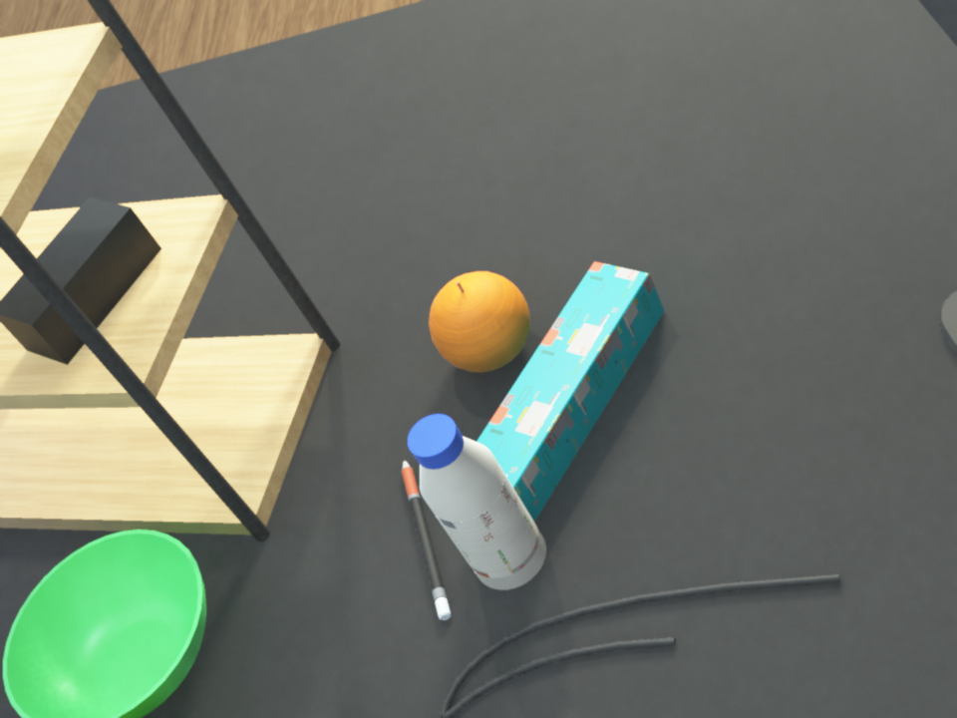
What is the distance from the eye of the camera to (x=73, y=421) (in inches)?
45.22

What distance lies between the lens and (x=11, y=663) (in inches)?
38.19

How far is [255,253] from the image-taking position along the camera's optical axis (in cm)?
122.3

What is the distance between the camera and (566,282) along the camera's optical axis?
1.072 meters

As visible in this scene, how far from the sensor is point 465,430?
1.018m

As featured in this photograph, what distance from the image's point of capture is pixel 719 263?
40.57 inches

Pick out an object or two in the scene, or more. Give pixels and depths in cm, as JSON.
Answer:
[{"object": "pen", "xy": [426, 542], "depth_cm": 95.9}, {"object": "bottle", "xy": [476, 504], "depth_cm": 85.5}]

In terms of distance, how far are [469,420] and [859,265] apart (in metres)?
0.286

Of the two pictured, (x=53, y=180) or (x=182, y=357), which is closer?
(x=182, y=357)

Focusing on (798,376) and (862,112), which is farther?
(862,112)

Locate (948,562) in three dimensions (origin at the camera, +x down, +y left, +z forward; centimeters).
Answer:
(11.5, -26.6, 82.7)

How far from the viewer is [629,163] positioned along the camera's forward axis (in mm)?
1129

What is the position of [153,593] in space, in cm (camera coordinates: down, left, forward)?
(16.3, 22.5, 101.3)

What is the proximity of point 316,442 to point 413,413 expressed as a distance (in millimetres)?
76

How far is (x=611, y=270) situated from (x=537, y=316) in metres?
0.080

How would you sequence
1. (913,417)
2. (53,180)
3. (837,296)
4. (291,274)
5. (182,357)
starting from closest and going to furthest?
(913,417) < (837,296) < (291,274) < (182,357) < (53,180)

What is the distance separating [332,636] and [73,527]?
0.258m

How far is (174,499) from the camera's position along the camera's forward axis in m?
1.055
